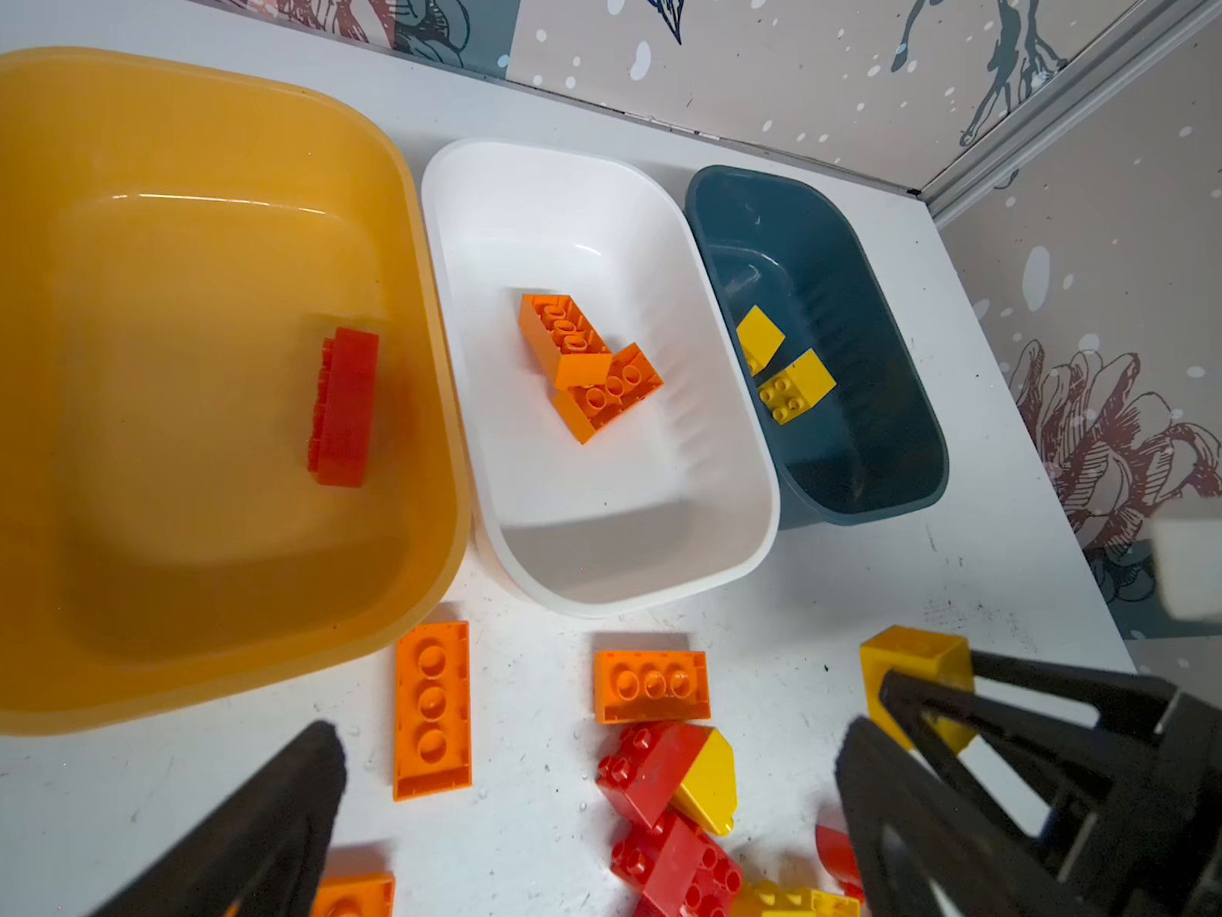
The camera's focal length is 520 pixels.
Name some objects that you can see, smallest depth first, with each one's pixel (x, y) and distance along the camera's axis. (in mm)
- red toy block: [661, 860]; 223 mm
- orange toy block: [433, 740]; 224 mm
- red toy block: [337, 448]; 225 mm
- red toy block: [640, 780]; 232 mm
- orange toy block: [630, 687]; 268 mm
- red toy block: [835, 851]; 281 mm
- orange toy block: [568, 349]; 281 mm
- orange toy block: [631, 378]; 322 mm
- white plastic bin: [677, 497]; 325 mm
- dark blue plastic bin: [874, 448]; 395 mm

